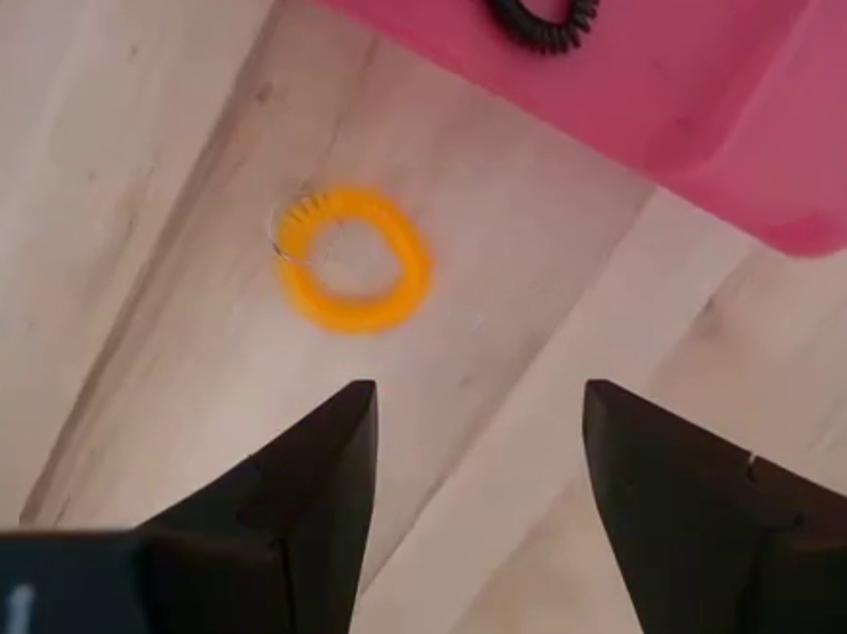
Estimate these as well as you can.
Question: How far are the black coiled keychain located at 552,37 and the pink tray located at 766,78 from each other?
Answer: 78 mm

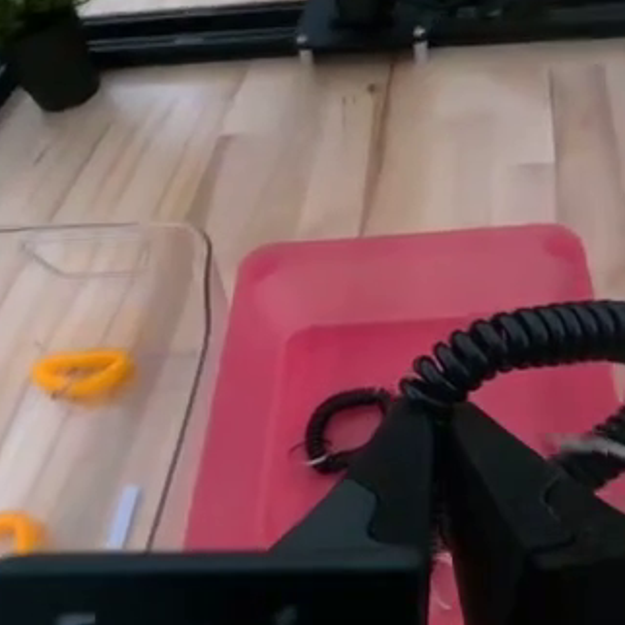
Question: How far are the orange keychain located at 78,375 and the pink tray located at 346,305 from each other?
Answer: 175 mm

